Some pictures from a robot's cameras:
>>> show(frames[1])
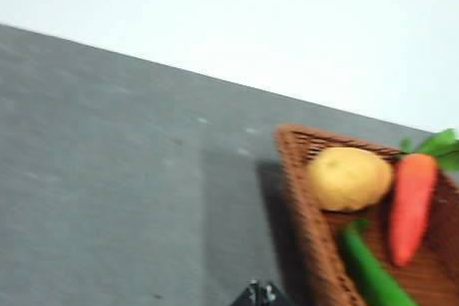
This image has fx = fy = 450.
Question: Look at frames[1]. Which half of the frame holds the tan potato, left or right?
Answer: Right

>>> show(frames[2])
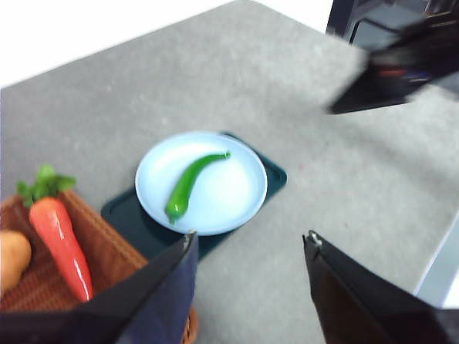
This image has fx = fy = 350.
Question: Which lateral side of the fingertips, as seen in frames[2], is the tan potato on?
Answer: Left

